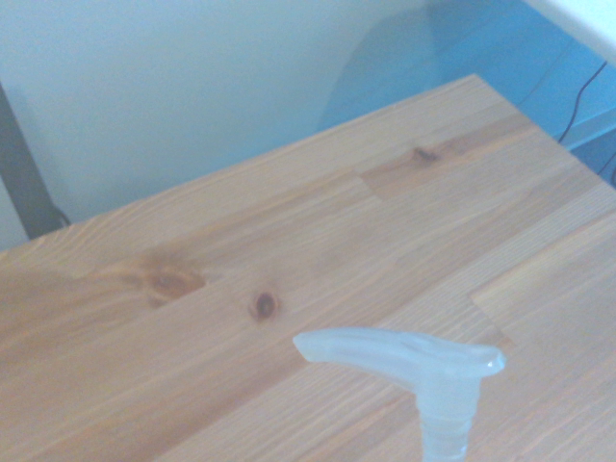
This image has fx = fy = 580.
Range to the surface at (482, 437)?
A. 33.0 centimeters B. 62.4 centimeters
A
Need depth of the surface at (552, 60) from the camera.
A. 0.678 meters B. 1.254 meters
B
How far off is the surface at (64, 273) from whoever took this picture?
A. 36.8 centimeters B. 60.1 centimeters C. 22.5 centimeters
A
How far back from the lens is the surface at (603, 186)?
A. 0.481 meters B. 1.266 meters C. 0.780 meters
A
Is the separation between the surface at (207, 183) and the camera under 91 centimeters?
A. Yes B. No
A
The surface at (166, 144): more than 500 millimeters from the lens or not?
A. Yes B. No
A
